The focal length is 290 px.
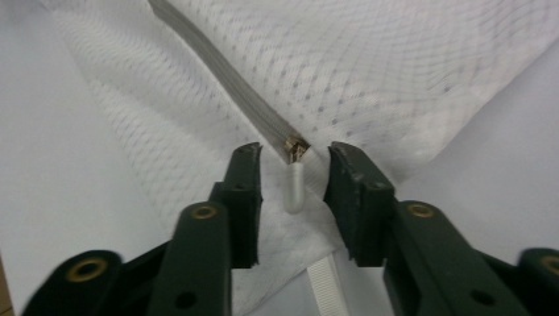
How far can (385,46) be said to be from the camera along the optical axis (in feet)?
0.439

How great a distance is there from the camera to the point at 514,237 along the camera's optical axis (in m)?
0.105

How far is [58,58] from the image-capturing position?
0.201m

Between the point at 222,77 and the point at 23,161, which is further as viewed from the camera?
the point at 23,161

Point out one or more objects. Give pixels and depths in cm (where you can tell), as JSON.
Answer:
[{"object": "white ribbed strip", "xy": [323, 287], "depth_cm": 9.9}, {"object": "metal slider", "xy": [297, 149]}]

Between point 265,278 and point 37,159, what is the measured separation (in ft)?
0.540

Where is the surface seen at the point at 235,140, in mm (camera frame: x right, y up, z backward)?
(-19, 8, -127)

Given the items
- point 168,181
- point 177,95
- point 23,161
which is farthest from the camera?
point 23,161

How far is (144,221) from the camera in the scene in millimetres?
137

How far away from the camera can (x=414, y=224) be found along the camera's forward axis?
0.065 metres

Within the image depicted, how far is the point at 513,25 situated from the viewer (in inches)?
4.52

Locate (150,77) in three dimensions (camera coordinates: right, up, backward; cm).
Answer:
(-7.4, 4.7, -16.6)

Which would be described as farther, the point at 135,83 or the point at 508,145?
the point at 135,83

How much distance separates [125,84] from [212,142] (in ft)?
0.280

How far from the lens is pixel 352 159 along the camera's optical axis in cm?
8.6

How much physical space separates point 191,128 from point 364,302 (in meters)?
0.107

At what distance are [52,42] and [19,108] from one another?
5.5 centimetres

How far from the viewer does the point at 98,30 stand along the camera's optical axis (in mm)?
202
